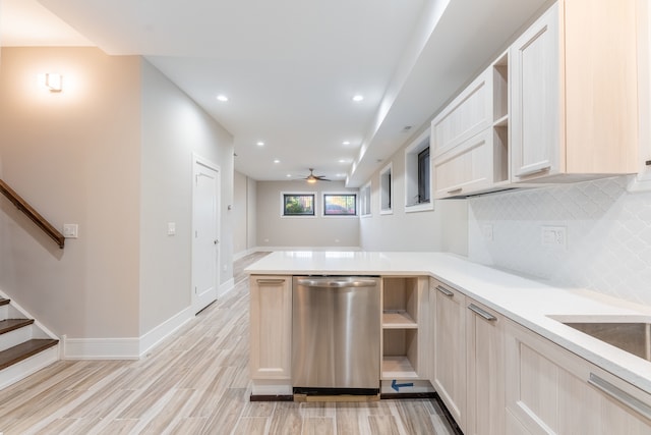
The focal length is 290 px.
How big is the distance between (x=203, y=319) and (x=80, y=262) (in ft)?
4.90

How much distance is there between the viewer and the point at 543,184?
58.0 inches

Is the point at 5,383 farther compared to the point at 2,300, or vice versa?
the point at 2,300

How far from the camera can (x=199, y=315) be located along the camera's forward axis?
3721mm

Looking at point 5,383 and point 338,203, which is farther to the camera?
point 338,203

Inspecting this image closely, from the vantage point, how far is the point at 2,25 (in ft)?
7.64

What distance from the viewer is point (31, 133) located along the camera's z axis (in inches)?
102

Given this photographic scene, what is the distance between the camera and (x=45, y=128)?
102 inches

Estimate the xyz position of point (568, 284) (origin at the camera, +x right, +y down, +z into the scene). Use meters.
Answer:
(1.23, 0.34, 1.45)

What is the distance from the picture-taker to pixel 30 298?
258 cm

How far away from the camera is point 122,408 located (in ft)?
6.27

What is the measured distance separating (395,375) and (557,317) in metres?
1.26

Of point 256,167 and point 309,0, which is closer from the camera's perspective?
point 309,0

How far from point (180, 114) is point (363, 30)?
2.26 meters

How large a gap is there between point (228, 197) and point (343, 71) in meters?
2.94

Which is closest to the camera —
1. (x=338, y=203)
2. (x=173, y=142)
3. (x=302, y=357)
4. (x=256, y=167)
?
(x=302, y=357)

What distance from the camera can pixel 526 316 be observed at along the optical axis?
3.35 feet

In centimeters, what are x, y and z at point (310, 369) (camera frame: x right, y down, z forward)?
(-10, 103, 194)

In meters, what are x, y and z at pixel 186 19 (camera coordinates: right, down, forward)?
(-1.06, -1.50, 2.18)

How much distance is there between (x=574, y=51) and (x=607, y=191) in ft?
2.02

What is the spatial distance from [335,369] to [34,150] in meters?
3.23

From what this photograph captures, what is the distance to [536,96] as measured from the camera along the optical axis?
126cm

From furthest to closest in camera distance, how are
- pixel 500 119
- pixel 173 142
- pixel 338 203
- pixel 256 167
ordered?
1. pixel 338 203
2. pixel 256 167
3. pixel 173 142
4. pixel 500 119
